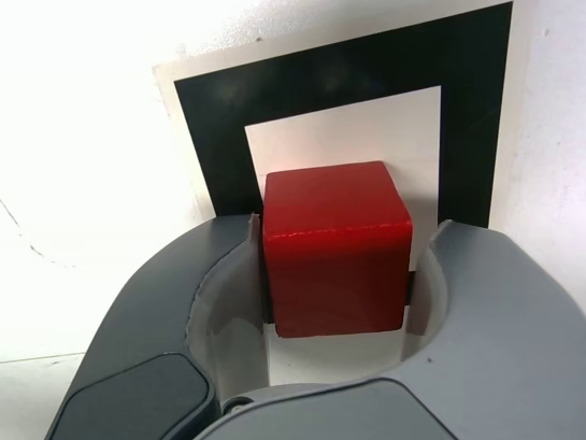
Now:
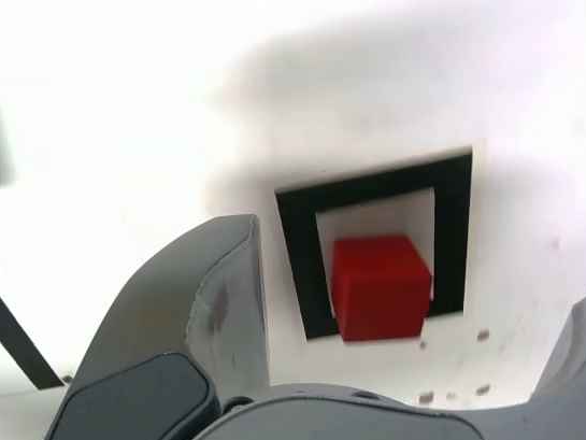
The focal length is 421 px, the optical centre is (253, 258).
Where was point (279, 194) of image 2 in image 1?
[177, 91]
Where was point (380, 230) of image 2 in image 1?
[346, 159]
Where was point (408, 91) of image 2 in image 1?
out of view
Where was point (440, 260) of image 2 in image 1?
[444, 213]
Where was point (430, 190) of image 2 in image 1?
[434, 89]
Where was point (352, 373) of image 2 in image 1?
[316, 375]
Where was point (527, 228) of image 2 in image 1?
out of view
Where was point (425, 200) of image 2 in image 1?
[420, 107]
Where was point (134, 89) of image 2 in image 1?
out of view
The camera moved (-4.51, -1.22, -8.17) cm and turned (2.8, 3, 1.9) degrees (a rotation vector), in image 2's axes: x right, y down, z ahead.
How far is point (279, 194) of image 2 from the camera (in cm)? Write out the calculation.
Match in image 1: (177, 91)
Lens distortion: small
With the camera's turn undone = (177, 91) rotated by (-2.8, -3, -1.9) degrees = (150, 116)
Disparity in x = 150 - 279 = -129 px
Pixels from centre = 150 - 253 = -103 px
Depth = (focal length · move right - pixels from centre · move ahead) / disparity = (421 · (-4.51) - (-103) · (-8.17)) / (-129) = (-1898.71 - 841.51) / (-129) = -2740.22 / (-129) = 21.2 cm
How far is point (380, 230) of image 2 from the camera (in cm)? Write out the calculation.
Match in image 1: (346, 159)
Lens distortion: small
With the camera's turn undone = (346, 159) rotated by (-2.8, -3, -1.9) degrees = (319, 179)
Disparity in x = 319 - 380 = -61 px
Pixels from centre = 319 - 253 = 66 px
Depth = (focal length · move right - pixels from centre · move ahead) / disparity = (421 · (-4.51) - 66 · (-8.17)) / (-61) = (-1898.71 - (-539.22)) / (-61) = -1359.49 / (-61) = 22.3 cm
